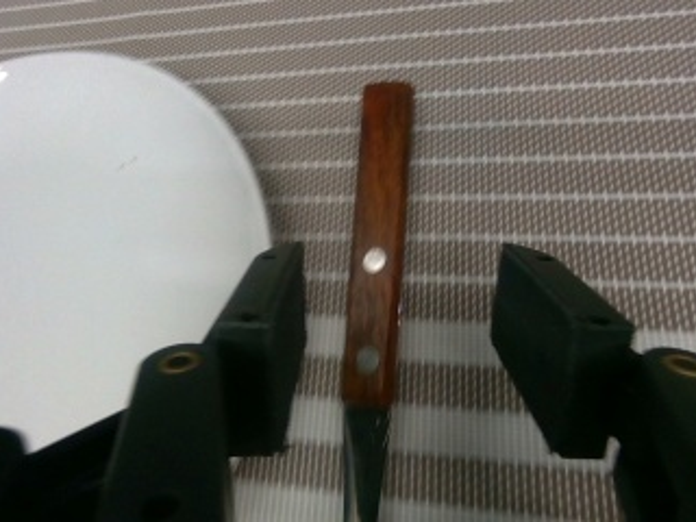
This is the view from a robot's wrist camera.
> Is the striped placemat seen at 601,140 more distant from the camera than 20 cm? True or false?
False.
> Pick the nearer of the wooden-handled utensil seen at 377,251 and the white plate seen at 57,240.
The wooden-handled utensil.
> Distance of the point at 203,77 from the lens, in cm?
17.7 cm.
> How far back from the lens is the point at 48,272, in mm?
157 mm.
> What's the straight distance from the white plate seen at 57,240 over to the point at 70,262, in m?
0.011 m.
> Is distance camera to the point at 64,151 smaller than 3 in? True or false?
False.
